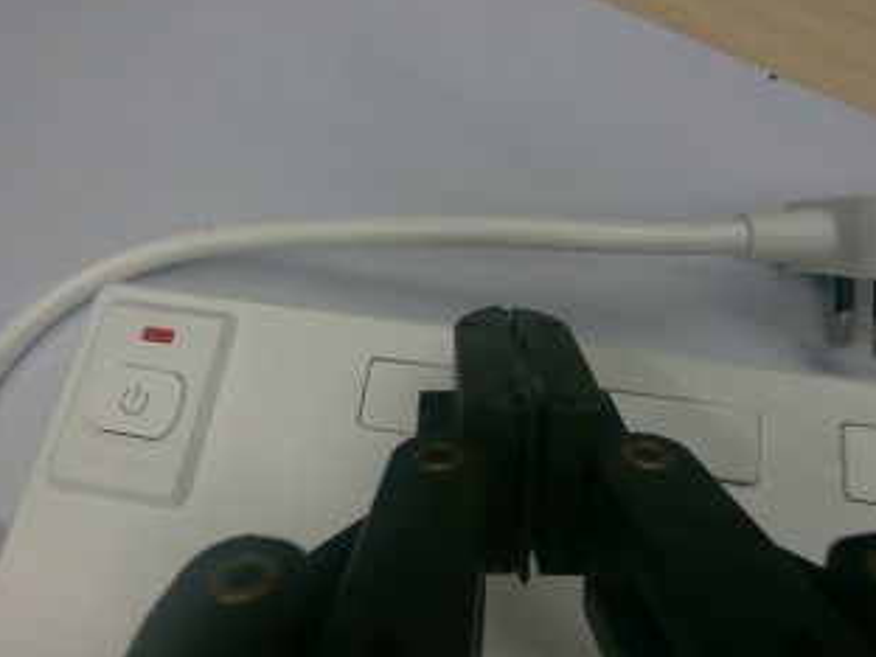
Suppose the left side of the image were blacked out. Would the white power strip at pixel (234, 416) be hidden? yes
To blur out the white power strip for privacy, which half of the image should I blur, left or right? left
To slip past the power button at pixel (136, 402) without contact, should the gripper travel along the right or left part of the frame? right
